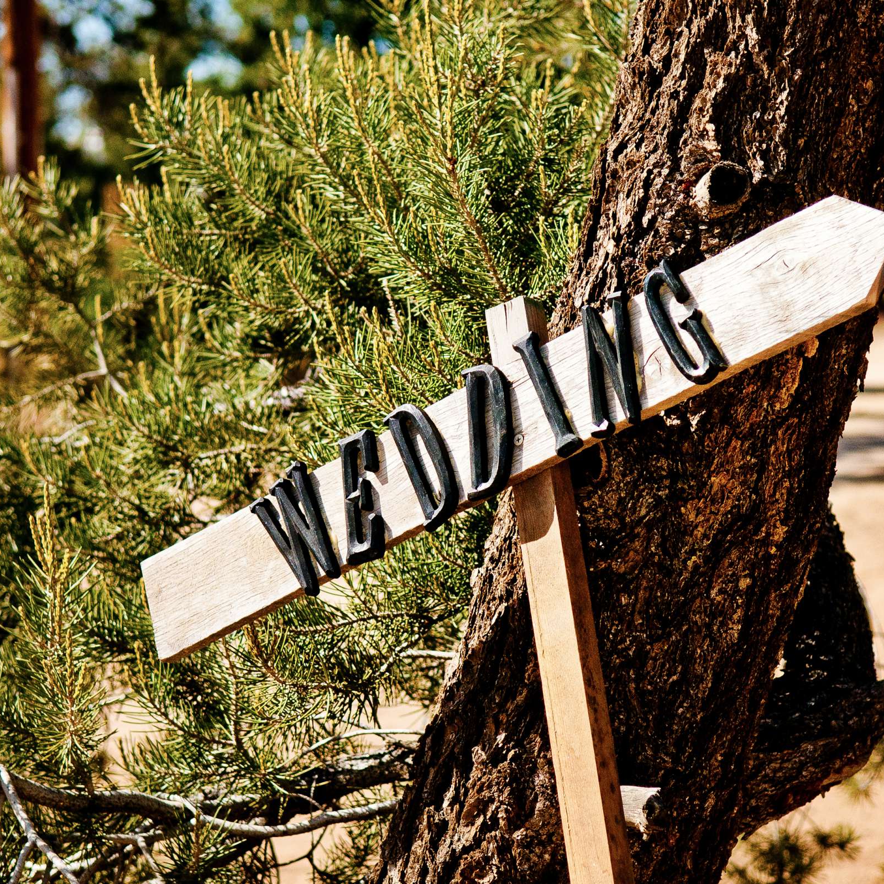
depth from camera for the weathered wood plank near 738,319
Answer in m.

0.917

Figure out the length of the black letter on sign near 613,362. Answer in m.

0.097

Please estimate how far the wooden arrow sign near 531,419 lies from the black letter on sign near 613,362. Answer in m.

0.080

